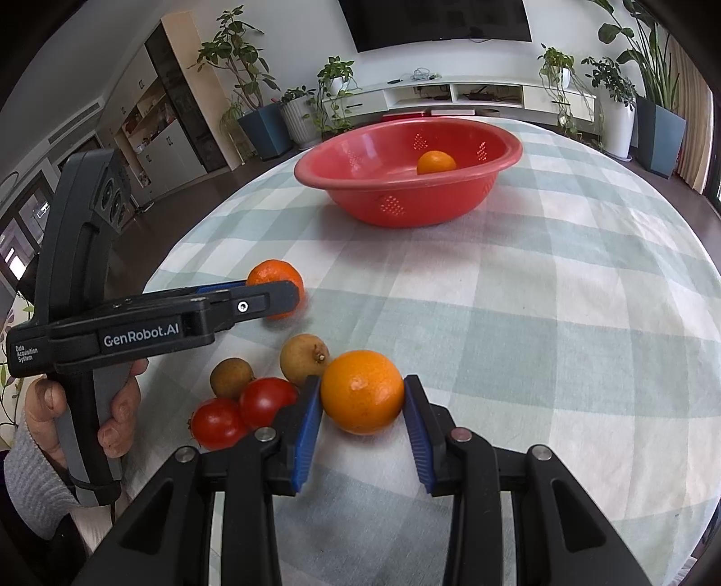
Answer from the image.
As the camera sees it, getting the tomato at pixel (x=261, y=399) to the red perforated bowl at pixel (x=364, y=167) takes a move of 0.050 meters to the right, 0.200 meters up and 0.156 meters forward.
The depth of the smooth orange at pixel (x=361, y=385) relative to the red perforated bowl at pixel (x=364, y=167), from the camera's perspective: closer.
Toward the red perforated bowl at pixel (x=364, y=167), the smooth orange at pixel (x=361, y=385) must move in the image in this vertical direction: up.
